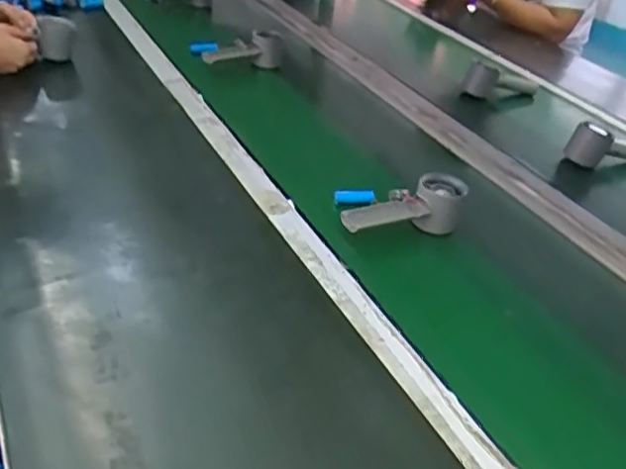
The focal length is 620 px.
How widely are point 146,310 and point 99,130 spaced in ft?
1.243

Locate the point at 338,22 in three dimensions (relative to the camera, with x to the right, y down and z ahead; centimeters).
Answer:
(7.8, -65.7, 190.7)

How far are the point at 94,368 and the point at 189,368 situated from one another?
0.076m

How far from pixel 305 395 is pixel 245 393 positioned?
0.048 metres

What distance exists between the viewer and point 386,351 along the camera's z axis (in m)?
0.561

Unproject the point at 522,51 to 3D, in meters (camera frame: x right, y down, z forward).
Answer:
(0.534, -0.466, 1.571)

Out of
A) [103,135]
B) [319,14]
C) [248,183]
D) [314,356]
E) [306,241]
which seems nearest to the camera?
[314,356]

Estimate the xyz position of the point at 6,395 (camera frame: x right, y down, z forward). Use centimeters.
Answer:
(-23.3, 12.2, 46.9)

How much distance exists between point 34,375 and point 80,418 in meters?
0.059

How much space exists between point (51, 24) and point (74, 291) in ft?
1.538

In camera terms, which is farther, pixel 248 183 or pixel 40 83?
pixel 40 83

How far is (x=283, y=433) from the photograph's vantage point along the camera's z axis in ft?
1.514

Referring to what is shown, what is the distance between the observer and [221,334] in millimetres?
548

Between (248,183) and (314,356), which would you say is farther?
(248,183)

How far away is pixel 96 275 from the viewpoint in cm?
57.8

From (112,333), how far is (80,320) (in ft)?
0.100

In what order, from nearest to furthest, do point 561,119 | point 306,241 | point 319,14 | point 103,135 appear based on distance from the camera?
point 306,241 → point 103,135 → point 561,119 → point 319,14

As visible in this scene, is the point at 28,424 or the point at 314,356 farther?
the point at 314,356

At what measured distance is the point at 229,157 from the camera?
0.800 metres

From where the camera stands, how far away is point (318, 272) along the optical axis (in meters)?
0.643

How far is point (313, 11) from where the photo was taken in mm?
1721

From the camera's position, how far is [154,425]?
46.2cm

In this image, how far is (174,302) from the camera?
0.579m
